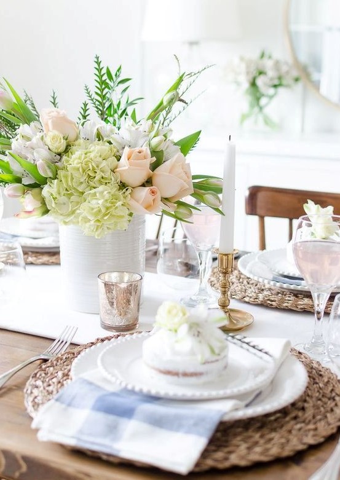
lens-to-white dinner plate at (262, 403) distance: 1.35 m
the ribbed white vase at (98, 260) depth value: 1.74 m
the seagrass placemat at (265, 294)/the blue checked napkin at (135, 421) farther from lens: the seagrass placemat
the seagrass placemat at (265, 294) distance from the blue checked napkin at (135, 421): 0.58 m
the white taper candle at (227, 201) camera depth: 1.64 m
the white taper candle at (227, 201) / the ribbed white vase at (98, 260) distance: 0.25 m
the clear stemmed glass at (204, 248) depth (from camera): 1.74 m
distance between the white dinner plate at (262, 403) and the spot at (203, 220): 0.43 m
